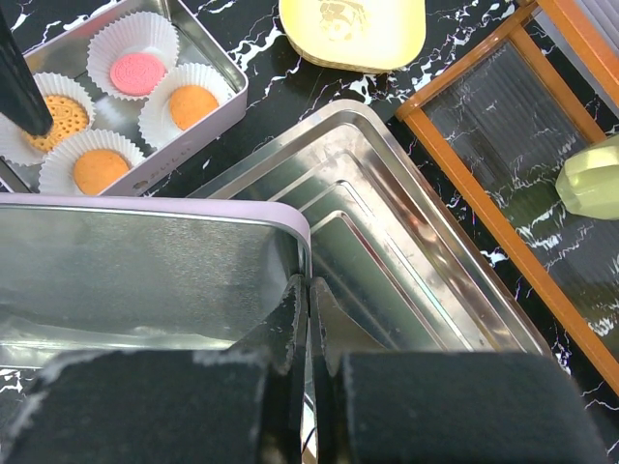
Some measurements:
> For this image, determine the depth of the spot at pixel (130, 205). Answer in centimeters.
Its depth is about 11.5 cm.
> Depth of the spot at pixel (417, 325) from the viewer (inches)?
About 14.1 in from the camera.
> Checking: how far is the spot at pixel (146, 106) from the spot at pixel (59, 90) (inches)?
roughly 2.9 in
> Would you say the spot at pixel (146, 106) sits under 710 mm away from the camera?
yep
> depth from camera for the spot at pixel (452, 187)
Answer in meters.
The spot at pixel (452, 187) sits about 0.389 m away.
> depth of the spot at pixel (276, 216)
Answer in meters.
About 0.117 m.
